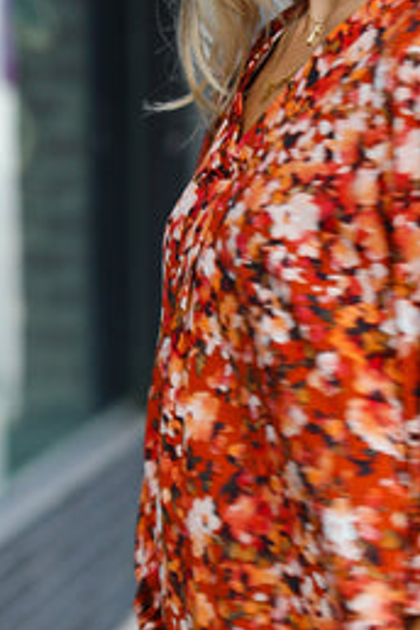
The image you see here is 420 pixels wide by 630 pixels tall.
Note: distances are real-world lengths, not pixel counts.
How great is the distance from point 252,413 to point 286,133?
187 mm

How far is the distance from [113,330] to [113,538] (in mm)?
622

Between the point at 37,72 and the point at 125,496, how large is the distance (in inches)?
39.4

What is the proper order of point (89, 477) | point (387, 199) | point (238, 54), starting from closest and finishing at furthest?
point (387, 199), point (238, 54), point (89, 477)

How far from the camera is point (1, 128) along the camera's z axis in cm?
465

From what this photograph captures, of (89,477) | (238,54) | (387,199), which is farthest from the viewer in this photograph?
(89,477)

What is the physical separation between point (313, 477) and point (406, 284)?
13 centimetres

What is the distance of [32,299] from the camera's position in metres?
4.86

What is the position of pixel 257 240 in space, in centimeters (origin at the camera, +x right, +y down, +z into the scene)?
(3, -5, 133)

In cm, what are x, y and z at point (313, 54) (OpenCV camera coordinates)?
(7, -17, 140)

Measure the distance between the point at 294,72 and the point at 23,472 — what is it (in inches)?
127

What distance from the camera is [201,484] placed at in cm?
141

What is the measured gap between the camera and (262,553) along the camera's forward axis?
4.53 ft

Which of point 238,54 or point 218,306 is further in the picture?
point 238,54

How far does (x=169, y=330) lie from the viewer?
4.96ft

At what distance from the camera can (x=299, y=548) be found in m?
1.36

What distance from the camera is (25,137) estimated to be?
4789 mm

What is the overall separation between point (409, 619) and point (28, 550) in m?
3.02

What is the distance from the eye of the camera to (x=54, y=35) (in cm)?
489

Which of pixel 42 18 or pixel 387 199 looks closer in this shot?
pixel 387 199

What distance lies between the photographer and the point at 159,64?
16.6ft

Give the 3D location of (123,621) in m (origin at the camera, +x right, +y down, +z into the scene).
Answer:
(-0.20, 0.71, 4.86)

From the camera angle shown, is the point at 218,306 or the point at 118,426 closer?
the point at 218,306
